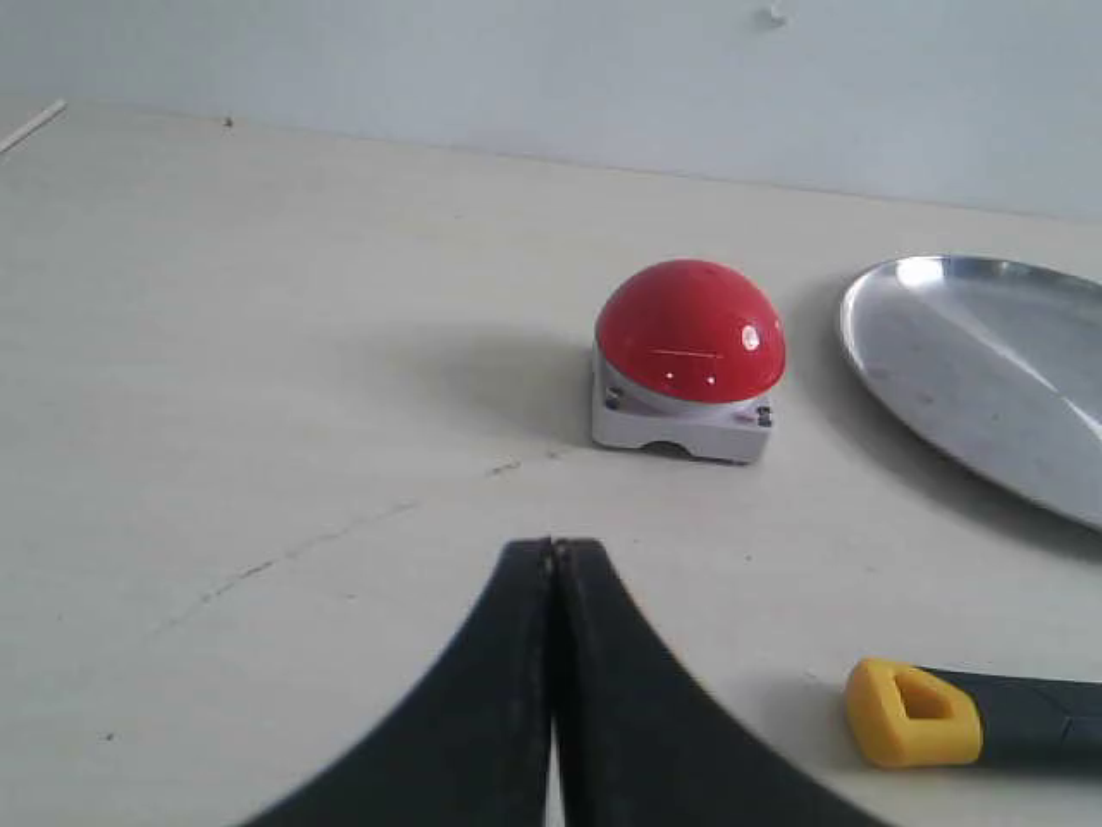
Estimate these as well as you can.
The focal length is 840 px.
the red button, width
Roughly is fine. approx. 0.09 meters
